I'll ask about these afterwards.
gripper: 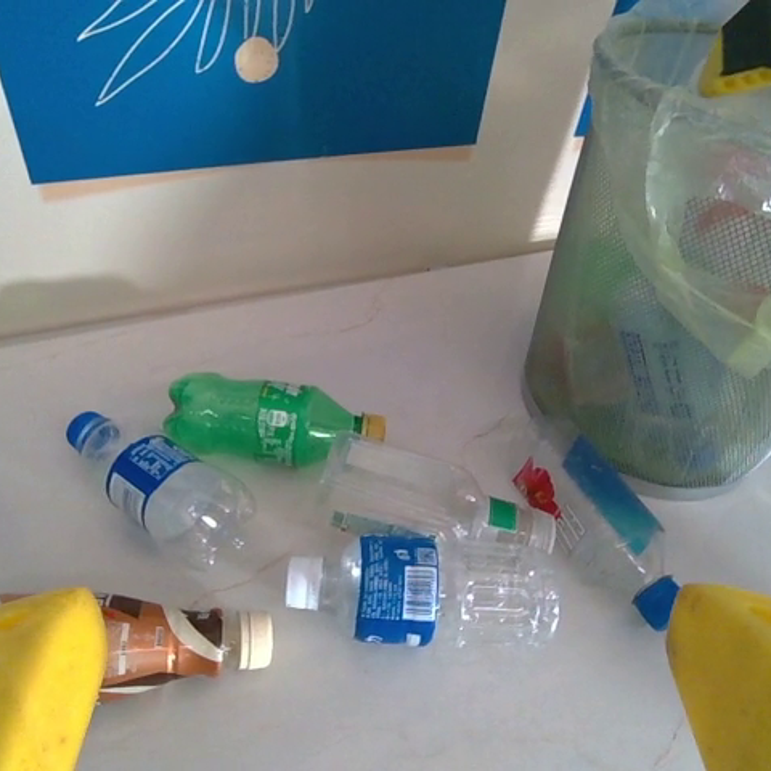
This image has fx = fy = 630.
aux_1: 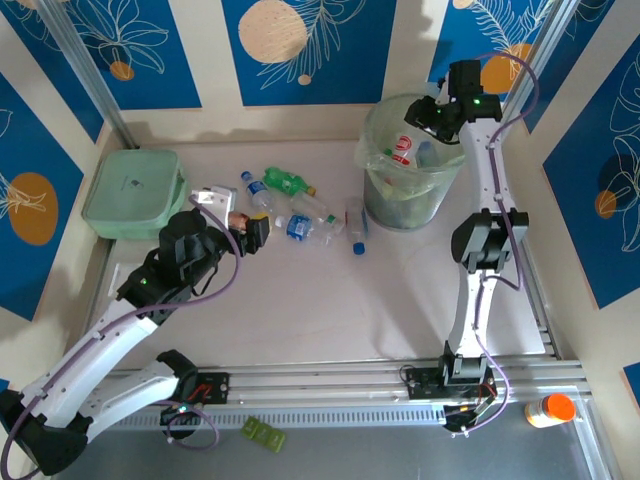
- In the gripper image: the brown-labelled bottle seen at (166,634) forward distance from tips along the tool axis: 0.179 m
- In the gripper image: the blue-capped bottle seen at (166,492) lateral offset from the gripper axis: 0.133 m to the left
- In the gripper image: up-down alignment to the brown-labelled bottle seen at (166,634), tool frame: 0.199 m down
